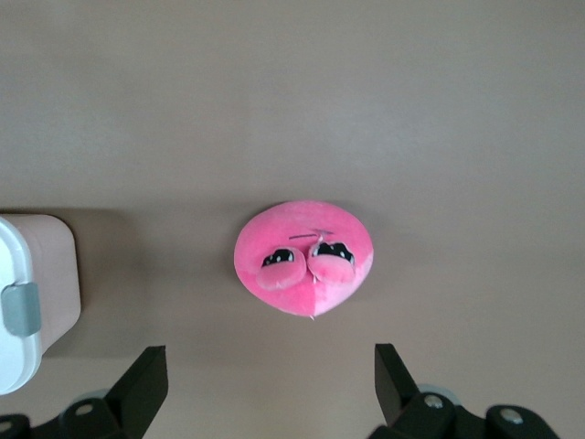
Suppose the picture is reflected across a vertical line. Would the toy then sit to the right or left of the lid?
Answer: left
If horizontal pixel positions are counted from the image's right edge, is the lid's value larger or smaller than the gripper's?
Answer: larger
